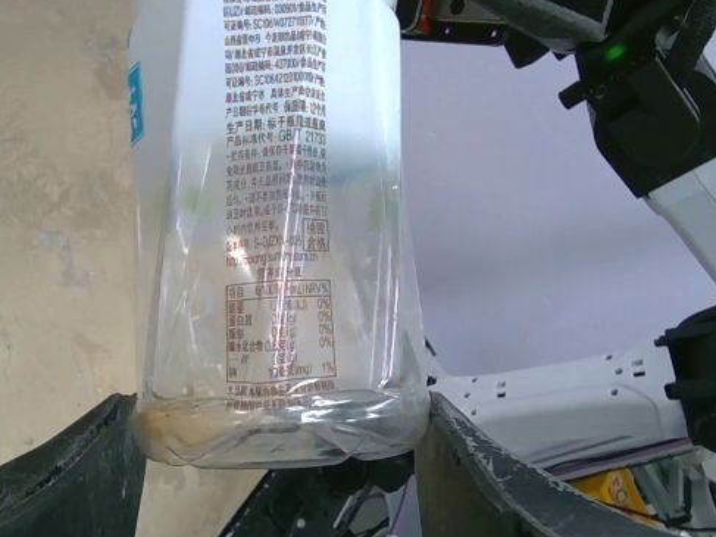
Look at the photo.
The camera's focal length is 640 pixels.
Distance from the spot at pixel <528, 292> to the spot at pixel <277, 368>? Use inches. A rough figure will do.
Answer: Approximately 29 in
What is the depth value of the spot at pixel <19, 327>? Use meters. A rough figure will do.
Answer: Approximately 0.46 m
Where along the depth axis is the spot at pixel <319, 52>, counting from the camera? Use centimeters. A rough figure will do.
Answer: Approximately 12 cm
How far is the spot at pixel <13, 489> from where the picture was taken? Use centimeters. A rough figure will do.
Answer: Approximately 8 cm
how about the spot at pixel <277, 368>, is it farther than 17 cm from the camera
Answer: No
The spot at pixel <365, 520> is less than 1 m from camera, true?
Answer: Yes
